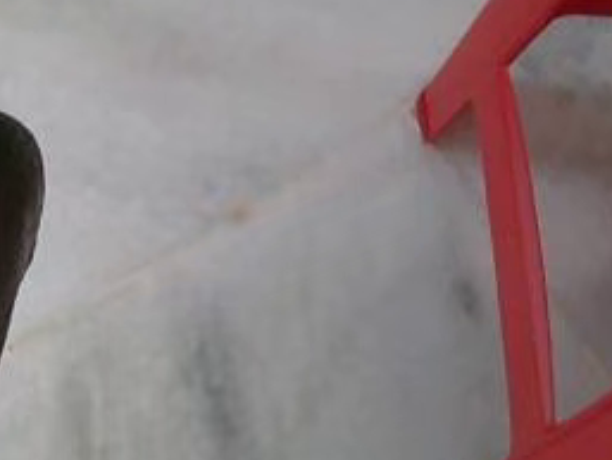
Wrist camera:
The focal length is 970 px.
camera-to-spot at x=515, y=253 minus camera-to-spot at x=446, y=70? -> -10.8 cm
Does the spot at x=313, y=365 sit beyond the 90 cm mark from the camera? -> no
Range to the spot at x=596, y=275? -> 63.8 cm
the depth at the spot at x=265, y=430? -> 58.4 cm
